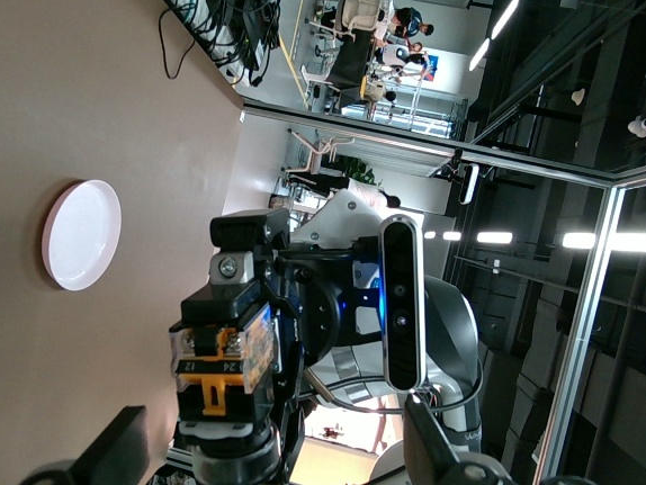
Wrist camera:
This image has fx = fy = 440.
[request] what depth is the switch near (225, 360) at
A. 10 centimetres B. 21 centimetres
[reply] B
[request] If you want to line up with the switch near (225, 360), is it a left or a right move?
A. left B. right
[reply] A
